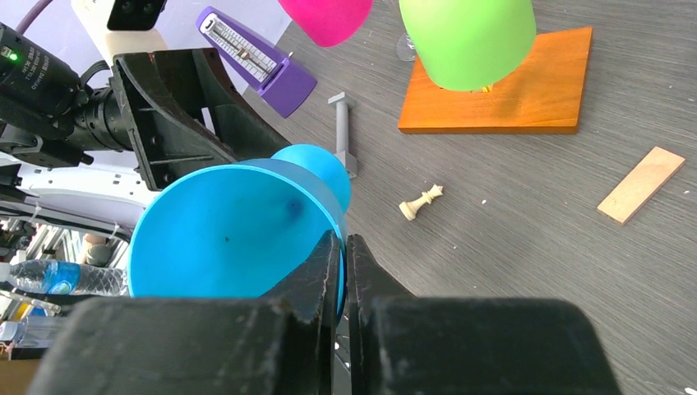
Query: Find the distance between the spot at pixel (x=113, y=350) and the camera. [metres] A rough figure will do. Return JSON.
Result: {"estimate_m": 0.03}
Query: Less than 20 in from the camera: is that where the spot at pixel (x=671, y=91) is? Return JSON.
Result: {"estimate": true}
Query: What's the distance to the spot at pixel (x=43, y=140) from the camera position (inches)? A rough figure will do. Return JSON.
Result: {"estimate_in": 12}
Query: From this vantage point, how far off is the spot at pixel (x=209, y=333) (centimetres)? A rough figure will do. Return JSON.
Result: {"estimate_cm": 3}
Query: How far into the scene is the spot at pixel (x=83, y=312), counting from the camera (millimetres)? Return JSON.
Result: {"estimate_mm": 34}
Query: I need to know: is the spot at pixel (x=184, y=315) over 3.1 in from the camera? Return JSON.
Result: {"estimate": false}
